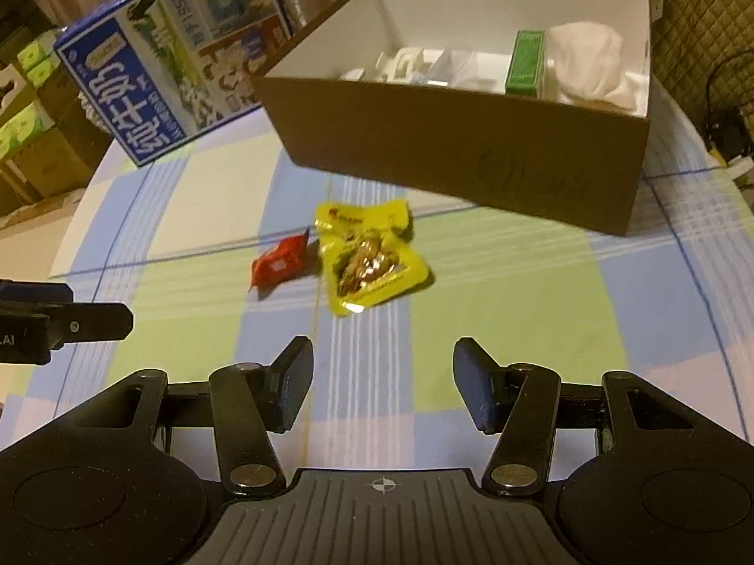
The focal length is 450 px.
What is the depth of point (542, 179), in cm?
31.8
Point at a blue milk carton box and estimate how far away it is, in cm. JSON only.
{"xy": [164, 61], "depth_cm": 47.3}
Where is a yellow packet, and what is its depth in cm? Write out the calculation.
Position in the image: (369, 265)
Edges: (322, 261), (407, 244)
Apparent size = sqrt((407 - 322)**2 + (261 - 244)**2) = 87 px
Actual size ~ 7.2 cm
Distance = focal length * actual size / apparent size = 450 * 7.2 / 87 = 37.2 cm
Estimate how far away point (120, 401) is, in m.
0.07
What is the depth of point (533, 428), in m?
0.07
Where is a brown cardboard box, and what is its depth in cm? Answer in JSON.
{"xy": [525, 155], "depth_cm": 30.5}
